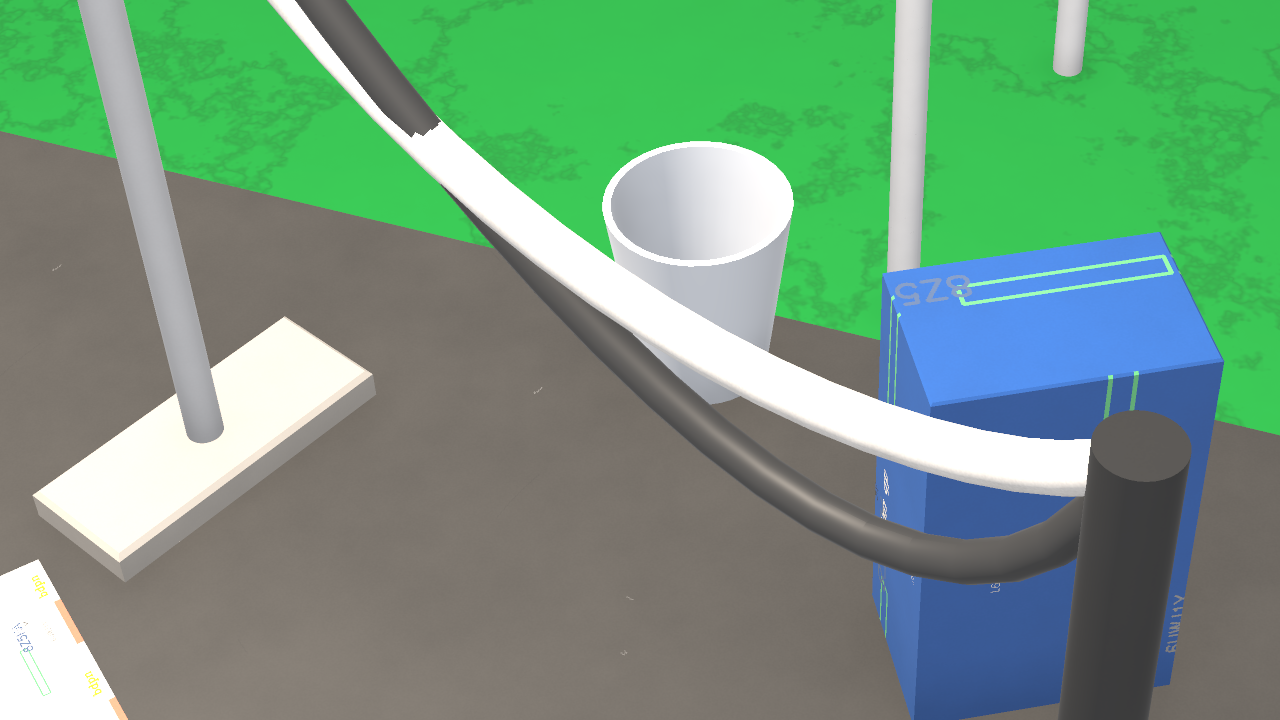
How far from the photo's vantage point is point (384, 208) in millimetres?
2264

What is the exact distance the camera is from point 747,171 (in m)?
0.92

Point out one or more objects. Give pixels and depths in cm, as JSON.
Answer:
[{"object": "box", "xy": [1037, 380], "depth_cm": 72.1}]

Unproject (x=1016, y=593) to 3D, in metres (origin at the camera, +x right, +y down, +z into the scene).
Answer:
(0.120, 0.075, 0.783)

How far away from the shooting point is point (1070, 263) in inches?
29.79

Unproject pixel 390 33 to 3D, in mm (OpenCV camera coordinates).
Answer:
(-250, -327, 2457)

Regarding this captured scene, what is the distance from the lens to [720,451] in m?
0.66

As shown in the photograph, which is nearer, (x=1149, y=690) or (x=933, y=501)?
(x=1149, y=690)

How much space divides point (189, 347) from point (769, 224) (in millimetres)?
219

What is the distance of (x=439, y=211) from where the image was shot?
2257 mm

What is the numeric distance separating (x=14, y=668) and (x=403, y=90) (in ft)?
0.97

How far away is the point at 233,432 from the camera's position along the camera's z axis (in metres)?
0.92

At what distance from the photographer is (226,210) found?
3.389 ft

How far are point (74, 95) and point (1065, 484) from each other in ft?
6.49

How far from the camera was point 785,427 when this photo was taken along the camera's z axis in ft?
3.04

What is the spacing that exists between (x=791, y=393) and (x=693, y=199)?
32.0cm

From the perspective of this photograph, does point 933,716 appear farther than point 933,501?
Yes

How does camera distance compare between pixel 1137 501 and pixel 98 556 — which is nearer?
pixel 1137 501
